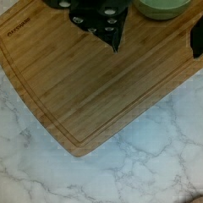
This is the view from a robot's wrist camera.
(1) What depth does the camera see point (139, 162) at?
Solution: Measured from the camera, point (139, 162) is 439 mm away.
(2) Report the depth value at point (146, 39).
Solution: The picture puts point (146, 39) at a depth of 450 mm.
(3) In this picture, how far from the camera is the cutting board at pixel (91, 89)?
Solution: The cutting board at pixel (91, 89) has a depth from the camera of 447 mm.
